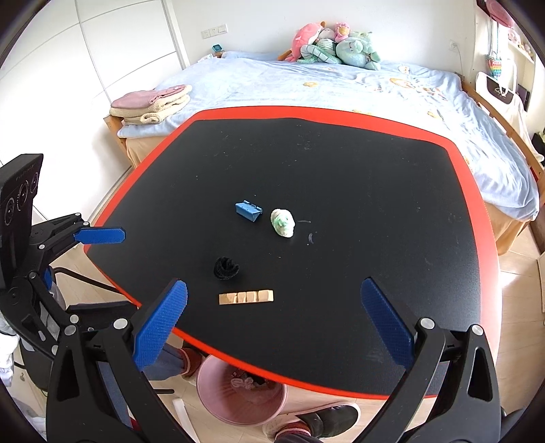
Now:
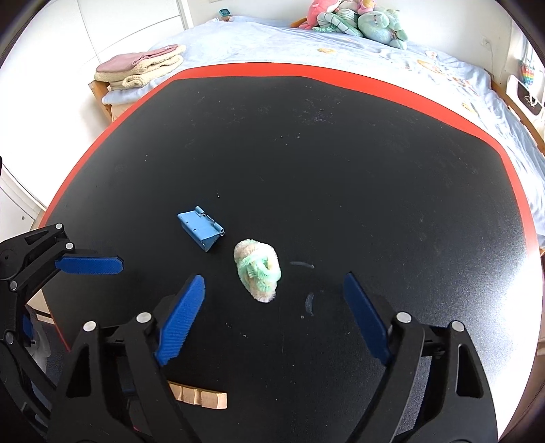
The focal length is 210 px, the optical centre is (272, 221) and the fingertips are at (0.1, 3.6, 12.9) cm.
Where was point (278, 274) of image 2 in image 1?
[293, 224]
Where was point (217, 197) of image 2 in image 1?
[254, 195]
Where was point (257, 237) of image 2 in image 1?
[281, 208]
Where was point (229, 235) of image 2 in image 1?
[265, 212]
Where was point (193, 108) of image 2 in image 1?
[222, 143]
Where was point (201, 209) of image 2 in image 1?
[247, 201]
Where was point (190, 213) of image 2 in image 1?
[241, 203]
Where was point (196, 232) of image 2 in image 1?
[248, 211]
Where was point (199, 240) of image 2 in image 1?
[249, 215]
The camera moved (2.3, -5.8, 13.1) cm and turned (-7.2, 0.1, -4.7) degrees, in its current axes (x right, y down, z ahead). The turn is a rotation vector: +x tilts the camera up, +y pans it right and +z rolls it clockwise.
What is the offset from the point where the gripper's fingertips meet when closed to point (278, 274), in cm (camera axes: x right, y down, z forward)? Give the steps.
In image 1: (293, 224)
Lens distortion: small
Corrected for the turn = (293, 224) rotated by (7.2, -0.1, 4.7) degrees = (294, 199)
Parallax in y = 199 - 274 = -75 px
Pixels from centre = 199 - 221 = -22 px
Depth = (focal length * move down - pixels from centre * move ahead) / parallax = (210 * (-5.8) - (-22) * 13.1) / (-75) = (-1218 - (-288.2)) / (-75) = -929.8 / (-75) = 12.4 cm
Right of the camera = (x - centre x) * depth / focal length = (278 - 272) * 12.4 / 210 = 0.4 cm
Down from the camera = (y - centre y) * depth / focal length = (274 - 221) * 12.4 / 210 = 3.1 cm
From the fingertips = (right, down, depth) - fingertips = (0.4, 3.1, 12.4) - (0.1, 3.6, 12.9) = (0.3, -0.5, -0.5) cm
If I closed now, would that point be between the fingertips? yes
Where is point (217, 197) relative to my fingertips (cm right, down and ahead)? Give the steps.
In image 1: (254, 195)
Lens distortion: small
Corrected for the turn = (254, 195) rotated by (7.2, -0.1, 4.7) degrees = (257, 166)
Parallax in x = 257 - 217 = 40 px
Pixels from centre = 257 - 272 = -15 px
Depth = (focal length * move right - pixels from centre * move ahead) / parallax = (210 * 2.3 - (-15) * 13.1) / 40 = (483 - (-196.5)) / 40 = 679.5 / 40 = 17.0 cm
Right of the camera = (x - centre x) * depth / focal length = (217 - 272) * 17.0 / 210 = -4.5 cm
Down from the camera = (y - centre y) * depth / focal length = (197 - 221) * 17.0 / 210 = -1.9 cm
From the fingertips = (right, down, depth) - fingertips = (-4.5, -1.9, 17.0) - (0.1, 3.6, 12.9) = (-4.6, -5.5, 4.1) cm
If I closed now, would that point be between the fingertips? no
